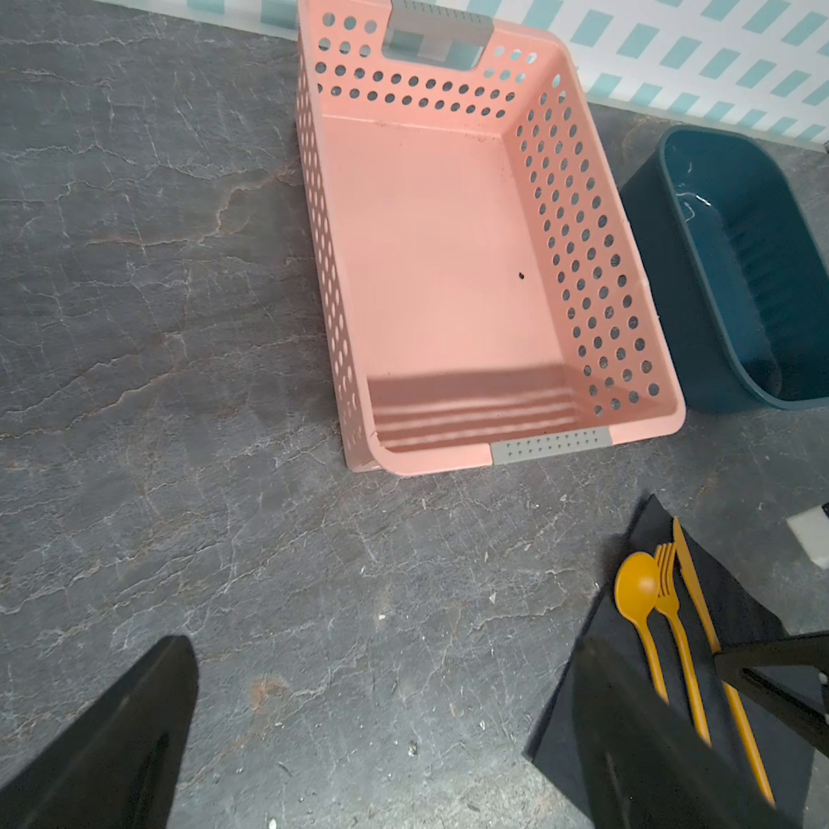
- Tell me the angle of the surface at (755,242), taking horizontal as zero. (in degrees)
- 85 deg
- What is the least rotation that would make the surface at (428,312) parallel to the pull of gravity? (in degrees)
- 89 deg
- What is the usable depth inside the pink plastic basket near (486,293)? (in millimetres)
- 80 mm
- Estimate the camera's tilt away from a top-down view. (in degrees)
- 27 deg
